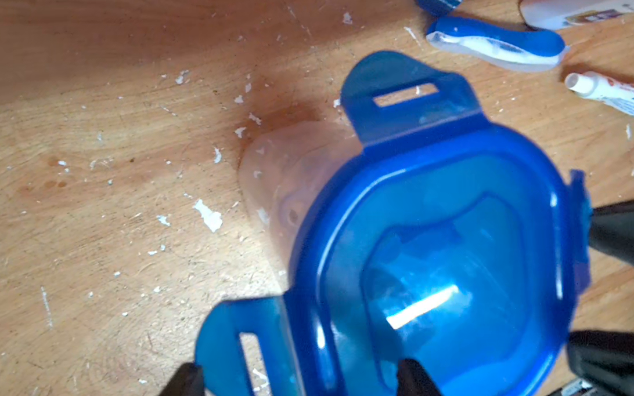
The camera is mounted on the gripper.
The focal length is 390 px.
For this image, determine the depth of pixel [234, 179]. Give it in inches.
around 8.8 in

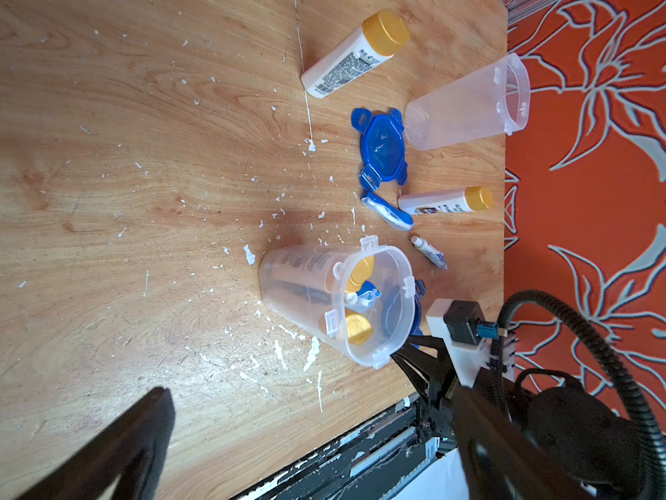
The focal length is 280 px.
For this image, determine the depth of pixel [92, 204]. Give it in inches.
around 7.8 in

